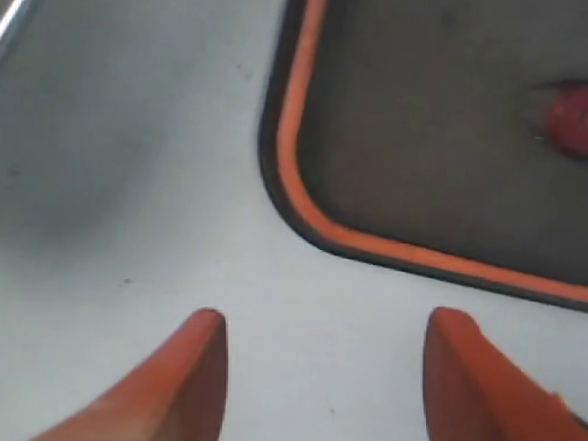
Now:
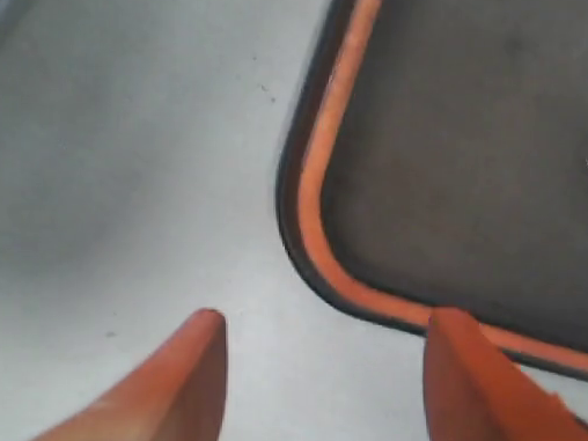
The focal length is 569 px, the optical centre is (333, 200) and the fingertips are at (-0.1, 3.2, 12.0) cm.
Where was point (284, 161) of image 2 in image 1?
[262, 127]
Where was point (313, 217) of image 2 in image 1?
[292, 172]
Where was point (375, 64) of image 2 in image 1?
[332, 41]
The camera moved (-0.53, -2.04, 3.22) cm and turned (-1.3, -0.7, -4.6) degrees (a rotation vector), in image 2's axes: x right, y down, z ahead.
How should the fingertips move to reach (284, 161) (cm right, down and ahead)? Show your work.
In image 1: (262, 127)
Lens distortion: small
Corrected for the turn = (262, 127) rotated by (1.3, 0.7, 4.6) degrees = (275, 109)
Parallax in y = 109 − 161 = -52 px
Pixels from centre = 109 − 200 = -91 px
Depth = (focal length × move down − pixels from centre × move ahead) / parallax = (569 × (-2.04) − (-91) × 3.22) / (-52) = (-1160.76 − (-293.02)) / (-52) = -867.74 / (-52) = 16.7 cm
Right of the camera = (x − centre x) × depth / focal length = (284 − 333) × 16.7 / 569 = -1.4 cm
Down from the camera = (y − centre y) × depth / focal length = (161 − 200) × 16.7 / 569 = -1.1 cm
From the fingertips = (right, down, depth) − fingertips = (-1.4, -1.1, 16.7) − (-0.1, 3.2, 12.0) = (-1.3, -4.3, 4.7) cm
Between the fingers? no
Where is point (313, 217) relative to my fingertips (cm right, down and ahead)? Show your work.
In image 1: (292, 172)
Lens distortion: small
Corrected for the turn = (292, 172) rotated by (1.3, 0.7, 4.6) degrees = (302, 156)
Parallax in y = 156 − 217 = -61 px
Pixels from centre = 156 − 200 = -44 px
Depth = (focal length × move down − pixels from centre × move ahead) / parallax = (569 × (-2.04) − (-44) × 3.22) / (-61) = (-1160.76 − (-141.68)) / (-61) = -1019.08 / (-61) = 16.7 cm
Right of the camera = (x − centre x) × depth / focal length = (313 − 333) × 16.7 / 569 = -0.6 cm
Down from the camera = (y − centre y) × depth / focal length = (217 − 200) × 16.7 / 569 = 0.5 cm
From the fingertips = (right, down, depth) − fingertips = (-0.6, 0.5, 16.7) − (-0.1, 3.2, 12.0) = (-0.5, -2.7, 4.7) cm
Between the fingers? no
